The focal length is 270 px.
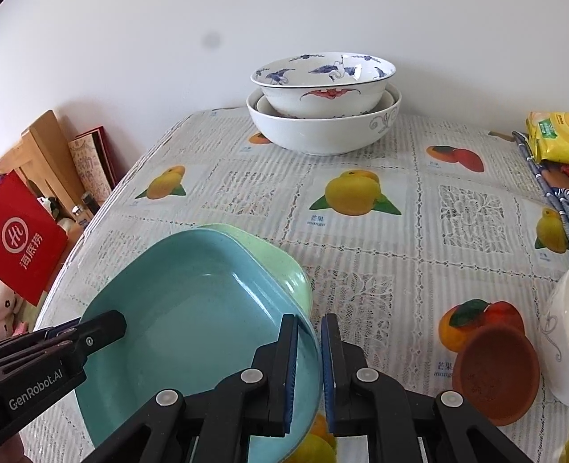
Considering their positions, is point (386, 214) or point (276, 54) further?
point (276, 54)

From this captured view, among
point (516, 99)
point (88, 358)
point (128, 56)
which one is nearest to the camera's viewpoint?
point (88, 358)

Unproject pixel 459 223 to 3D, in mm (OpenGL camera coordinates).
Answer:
(171, 11, -231)

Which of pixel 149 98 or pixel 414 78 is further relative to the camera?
pixel 149 98

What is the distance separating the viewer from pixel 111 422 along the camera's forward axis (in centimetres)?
10.6

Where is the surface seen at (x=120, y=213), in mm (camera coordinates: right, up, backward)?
(-221, 28, -321)

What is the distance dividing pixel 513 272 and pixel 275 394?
0.24 m

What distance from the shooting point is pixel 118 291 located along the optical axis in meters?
0.15

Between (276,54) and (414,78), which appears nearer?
(414,78)

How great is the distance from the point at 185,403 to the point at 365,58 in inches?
16.55

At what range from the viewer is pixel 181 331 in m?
0.14

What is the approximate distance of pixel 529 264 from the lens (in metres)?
0.18

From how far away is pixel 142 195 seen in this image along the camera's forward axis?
1.106 ft

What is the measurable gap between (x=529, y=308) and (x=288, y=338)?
0.721 feet

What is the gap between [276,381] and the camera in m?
0.07

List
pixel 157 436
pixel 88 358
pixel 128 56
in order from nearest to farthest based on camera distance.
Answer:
1. pixel 157 436
2. pixel 88 358
3. pixel 128 56

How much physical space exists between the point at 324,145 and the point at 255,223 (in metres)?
0.11

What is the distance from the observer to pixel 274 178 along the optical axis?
0.31 metres

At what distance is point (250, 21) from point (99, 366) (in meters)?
0.49

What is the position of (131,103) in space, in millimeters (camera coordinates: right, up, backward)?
(-360, 302, -518)

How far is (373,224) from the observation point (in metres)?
0.24

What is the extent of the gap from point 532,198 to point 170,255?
0.39 m

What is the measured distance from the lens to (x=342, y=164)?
307mm
